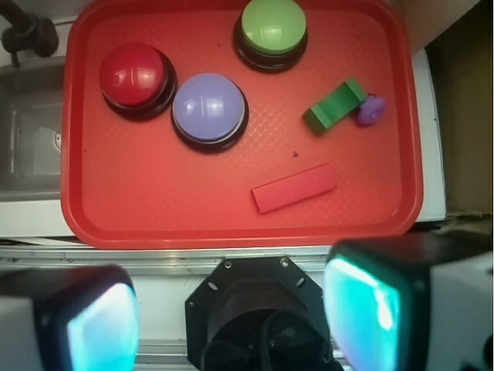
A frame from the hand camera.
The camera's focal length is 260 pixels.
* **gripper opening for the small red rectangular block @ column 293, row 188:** 2.9 centimeters
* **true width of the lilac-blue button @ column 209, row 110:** 7.7 centimeters
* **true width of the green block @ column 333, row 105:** 3.0 centimeters
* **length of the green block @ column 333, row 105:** 6.7 centimeters
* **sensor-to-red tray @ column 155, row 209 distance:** 28.8 centimeters
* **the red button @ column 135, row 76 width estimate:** 7.3 centimeters
